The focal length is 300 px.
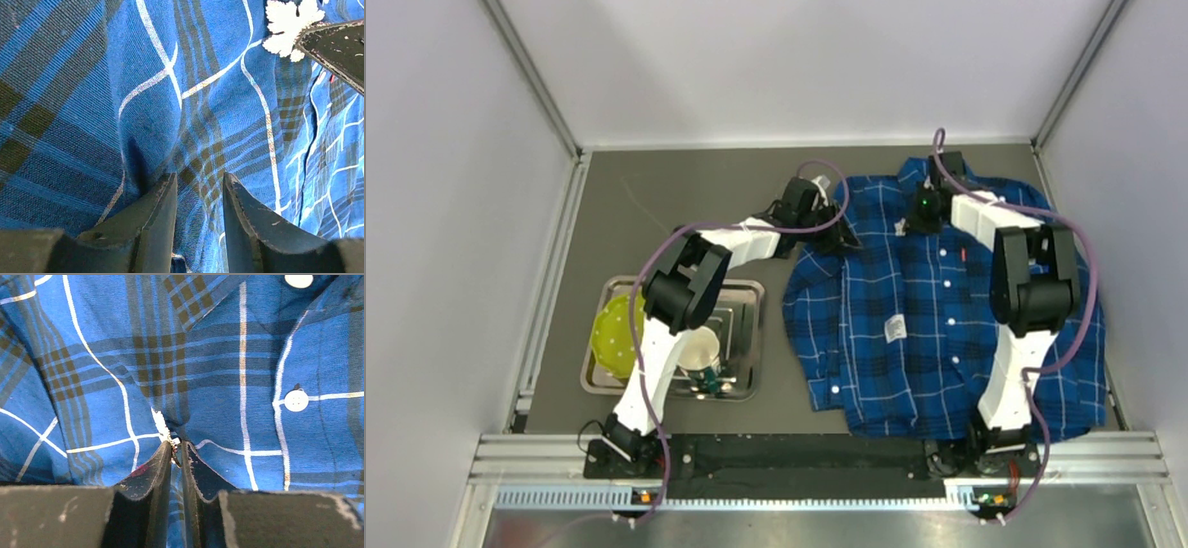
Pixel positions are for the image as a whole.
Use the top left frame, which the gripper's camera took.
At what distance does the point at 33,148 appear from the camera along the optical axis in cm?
7.5

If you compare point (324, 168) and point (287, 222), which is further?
point (324, 168)

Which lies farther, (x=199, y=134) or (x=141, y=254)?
(x=199, y=134)

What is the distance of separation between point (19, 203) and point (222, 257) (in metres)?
0.144

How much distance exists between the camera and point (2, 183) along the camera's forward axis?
0.074 metres

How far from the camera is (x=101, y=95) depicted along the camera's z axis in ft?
0.272

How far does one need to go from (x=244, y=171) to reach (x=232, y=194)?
0.087 meters

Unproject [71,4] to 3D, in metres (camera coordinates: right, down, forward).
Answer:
(-0.025, -0.029, 0.068)

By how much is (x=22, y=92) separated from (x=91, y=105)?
1.8cm

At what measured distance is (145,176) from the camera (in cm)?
12.8

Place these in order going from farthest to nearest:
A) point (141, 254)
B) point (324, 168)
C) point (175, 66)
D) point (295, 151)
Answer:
point (324, 168) > point (295, 151) > point (175, 66) > point (141, 254)

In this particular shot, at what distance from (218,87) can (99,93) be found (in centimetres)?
8.6

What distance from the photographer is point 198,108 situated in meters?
0.146

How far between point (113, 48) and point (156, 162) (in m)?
0.056

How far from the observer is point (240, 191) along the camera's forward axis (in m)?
0.111

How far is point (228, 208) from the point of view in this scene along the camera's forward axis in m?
0.106

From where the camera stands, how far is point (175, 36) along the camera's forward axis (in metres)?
0.114

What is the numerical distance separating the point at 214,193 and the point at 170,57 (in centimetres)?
9.4

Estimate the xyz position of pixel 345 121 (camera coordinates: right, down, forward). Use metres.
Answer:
(0.218, -0.020, 0.384)

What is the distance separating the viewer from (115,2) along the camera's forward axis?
80 mm

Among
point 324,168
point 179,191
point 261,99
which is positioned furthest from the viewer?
point 324,168

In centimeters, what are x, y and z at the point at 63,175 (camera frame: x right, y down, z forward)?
(-3.2, 1.1, 8.2)

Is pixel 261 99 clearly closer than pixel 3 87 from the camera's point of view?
No
